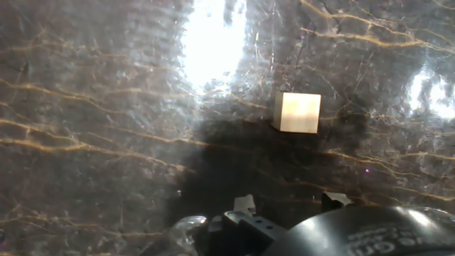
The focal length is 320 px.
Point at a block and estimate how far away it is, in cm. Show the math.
Position in the image: (296, 112)
Opposite edges: (274, 111), (319, 114)
Size in the image = sqrt((319 - 274)**2 + (114 - 111)**2) = 45 px
Real size ~ 3.6 cm
Distance = focal length * real size / size in the image = 320 * 3.6 / 45 = 25.6 cm
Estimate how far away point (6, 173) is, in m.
0.269
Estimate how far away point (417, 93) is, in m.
0.281
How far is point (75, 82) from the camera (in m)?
0.263
